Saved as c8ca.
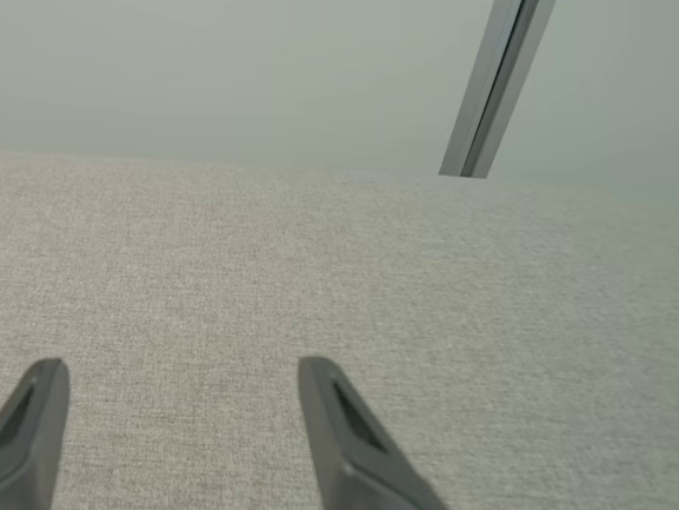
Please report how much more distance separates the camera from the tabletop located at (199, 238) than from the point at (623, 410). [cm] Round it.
It's 6cm deeper.
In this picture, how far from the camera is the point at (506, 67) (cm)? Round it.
Depth: 76cm.
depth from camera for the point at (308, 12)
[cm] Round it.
66cm, roughly.
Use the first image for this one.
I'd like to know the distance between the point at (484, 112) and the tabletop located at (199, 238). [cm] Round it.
Roughly 55cm in a straight line.
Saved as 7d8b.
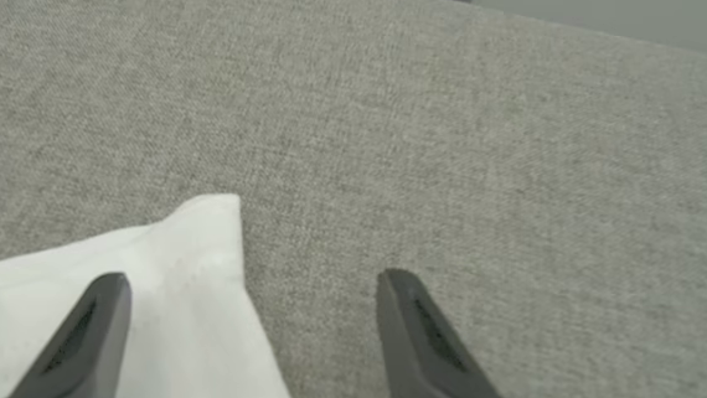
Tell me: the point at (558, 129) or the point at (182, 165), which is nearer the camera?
The point at (182, 165) is the nearer one.
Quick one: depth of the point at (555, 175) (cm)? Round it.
16cm.
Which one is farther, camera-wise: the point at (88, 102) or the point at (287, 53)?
The point at (287, 53) is farther.
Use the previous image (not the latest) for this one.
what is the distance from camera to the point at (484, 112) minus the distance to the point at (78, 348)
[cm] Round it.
Just about 57cm.
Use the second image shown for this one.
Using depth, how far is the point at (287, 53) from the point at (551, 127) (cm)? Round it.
I get 7cm.
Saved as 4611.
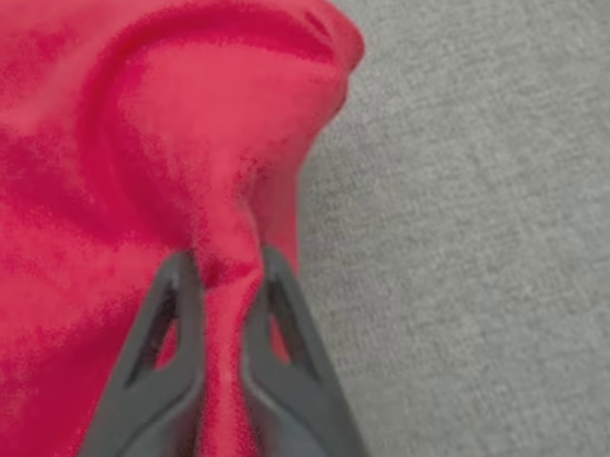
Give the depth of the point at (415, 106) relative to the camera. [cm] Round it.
Approximately 18cm.
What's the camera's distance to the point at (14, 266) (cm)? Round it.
The point at (14, 266) sits about 11cm away.
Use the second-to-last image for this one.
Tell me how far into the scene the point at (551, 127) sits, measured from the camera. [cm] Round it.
Approximately 17cm.
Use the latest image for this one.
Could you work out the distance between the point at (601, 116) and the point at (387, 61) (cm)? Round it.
roughly 5cm
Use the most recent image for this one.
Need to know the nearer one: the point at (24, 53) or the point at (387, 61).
The point at (24, 53) is closest.
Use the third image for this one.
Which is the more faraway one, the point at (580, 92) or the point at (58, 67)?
The point at (580, 92) is more distant.
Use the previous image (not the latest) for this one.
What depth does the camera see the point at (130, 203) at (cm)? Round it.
Approximately 13cm.
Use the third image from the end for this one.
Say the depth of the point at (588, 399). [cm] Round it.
Maybe 25cm.
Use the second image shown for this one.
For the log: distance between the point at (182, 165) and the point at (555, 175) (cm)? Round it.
~9cm
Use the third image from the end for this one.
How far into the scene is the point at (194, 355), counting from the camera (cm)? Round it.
Approximately 22cm.
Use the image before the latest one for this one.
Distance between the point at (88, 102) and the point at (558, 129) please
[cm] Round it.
Somewhere around 12cm.
